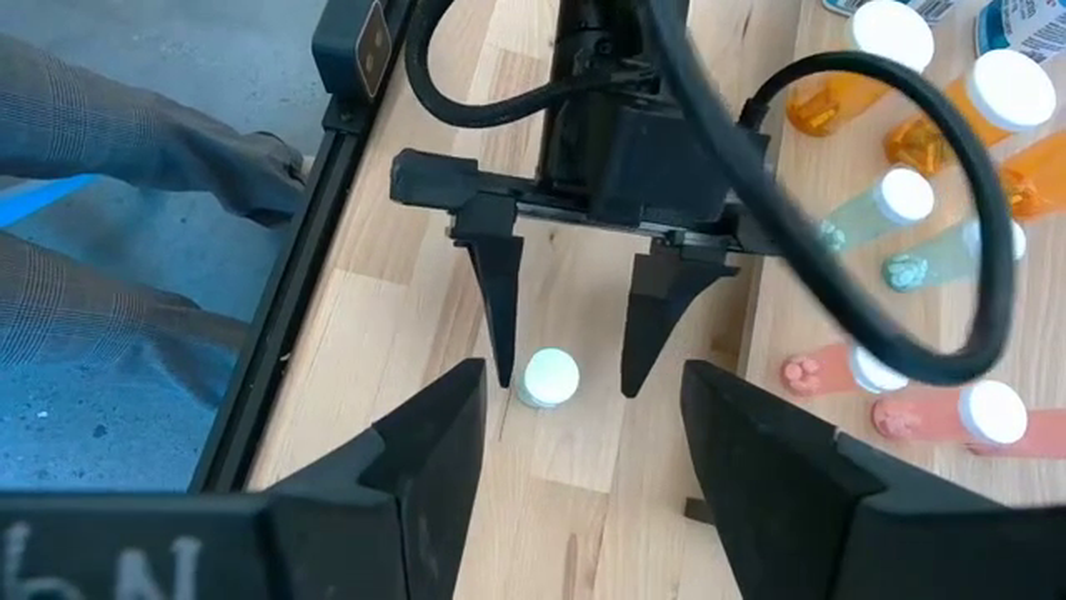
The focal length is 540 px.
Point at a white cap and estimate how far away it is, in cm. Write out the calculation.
Position in the image: (1008, 82)
Endpoints: (978, 58), (1042, 122)
Apparent size = sqrt((1042 - 978)^2 + (122 - 58)^2) = 91 px
Real size: about 4.5 cm
Distance = focal length * real size / apparent size = 540 * 4.5 / 91 = 26.7 cm
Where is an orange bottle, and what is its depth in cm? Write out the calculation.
Position in the image: (1035, 169)
Endpoints: (1030, 147), (1050, 210)
Apparent size = sqrt((1050 - 1030)^2 + (210 - 147)^2) = 66 px
Real size: about 3.8 cm
Distance = focal length * real size / apparent size = 540 * 3.8 / 66 = 31.1 cm
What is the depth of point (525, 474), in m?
0.302
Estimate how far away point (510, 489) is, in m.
0.299
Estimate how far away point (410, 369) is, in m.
0.310
